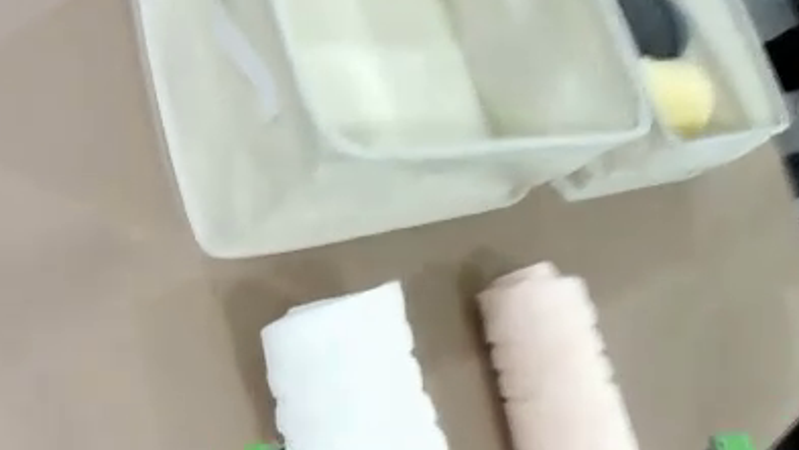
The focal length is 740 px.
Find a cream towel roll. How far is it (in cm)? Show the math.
Position in the image: (572, 432)
Edges: (513, 440), (623, 405)
Span in the image = √((623 - 513)² + (440 - 405)²) = 115 px
Physical span ≈ 7.6 cm
Distance from the camera = focal length · physical span / span in the image = 740 · 7.6 / 115 = 48.9 cm
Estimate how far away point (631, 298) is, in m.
0.635
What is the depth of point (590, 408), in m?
0.464
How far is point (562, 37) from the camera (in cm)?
52.1
